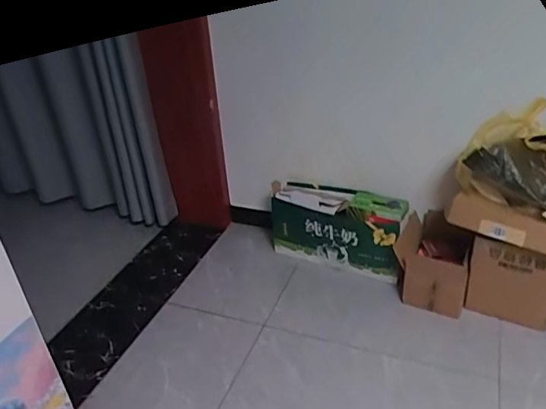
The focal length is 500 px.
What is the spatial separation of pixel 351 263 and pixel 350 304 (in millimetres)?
151

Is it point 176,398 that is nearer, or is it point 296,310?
point 176,398

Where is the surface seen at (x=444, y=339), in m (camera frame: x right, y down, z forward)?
(0.568, 0.447, 1.621)

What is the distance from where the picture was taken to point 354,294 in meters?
1.771

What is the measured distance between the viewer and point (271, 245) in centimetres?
194.8

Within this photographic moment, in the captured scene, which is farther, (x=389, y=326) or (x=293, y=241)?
(x=293, y=241)

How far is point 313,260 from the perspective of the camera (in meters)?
1.905

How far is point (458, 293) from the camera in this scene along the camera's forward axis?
65.09 inches

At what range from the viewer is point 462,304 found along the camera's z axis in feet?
5.419

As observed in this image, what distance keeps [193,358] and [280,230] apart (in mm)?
568

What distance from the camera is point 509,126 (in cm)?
140.0

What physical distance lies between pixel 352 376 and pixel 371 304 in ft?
1.038

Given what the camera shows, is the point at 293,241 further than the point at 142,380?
Yes

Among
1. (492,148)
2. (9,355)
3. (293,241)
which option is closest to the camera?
(9,355)

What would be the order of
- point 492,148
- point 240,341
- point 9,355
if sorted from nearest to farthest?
point 9,355
point 492,148
point 240,341

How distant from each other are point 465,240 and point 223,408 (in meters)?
1.015

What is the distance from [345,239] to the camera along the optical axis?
5.884 feet

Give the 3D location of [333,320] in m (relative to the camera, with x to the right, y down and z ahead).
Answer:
(0.205, 0.395, 1.681)

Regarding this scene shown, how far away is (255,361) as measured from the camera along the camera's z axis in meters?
1.587

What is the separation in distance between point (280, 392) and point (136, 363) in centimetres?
47.0

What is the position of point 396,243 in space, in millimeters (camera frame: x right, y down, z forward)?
(431, 136, 1712)

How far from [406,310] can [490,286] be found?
284mm

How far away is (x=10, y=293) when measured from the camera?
3.612ft
